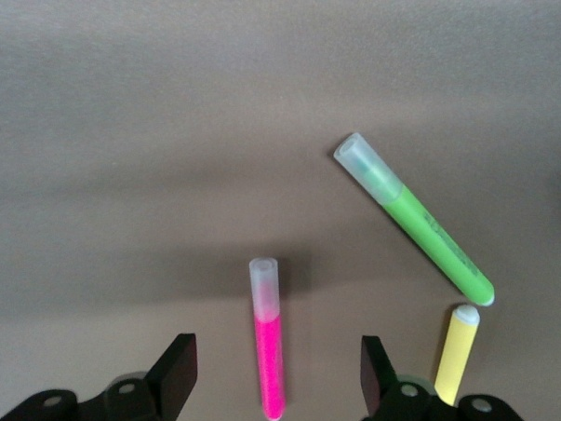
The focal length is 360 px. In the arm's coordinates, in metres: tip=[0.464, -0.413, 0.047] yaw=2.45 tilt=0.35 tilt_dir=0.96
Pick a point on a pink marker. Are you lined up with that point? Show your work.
Pink marker: at (268, 342)
Spot straight below the gripper: (279, 293)
Error right in the image ≈ -0.009 m
Error up in the image ≈ -0.035 m
Image right, in the arm's axes = (cos(yaw), sin(yaw)) = (cos(2.45), sin(2.45)) = (-0.770, 0.638)
Image up, in the arm's axes = (-sin(yaw), cos(yaw)) = (-0.638, -0.770)
Move = error right * image right + error up * image up = -0.009 * (-0.770, 0.638) + (-0.035) * (-0.638, -0.770) = (0.029, 0.021) m
Goal = tip + move = (0.464, -0.413) + (0.029, 0.021) = (0.493, -0.392) m
Length of the move = sqrt(0.029^2 + 0.021^2) = 0.036 m
Lined up (within 0.02 m)? 0.036 >= 0.02, so no
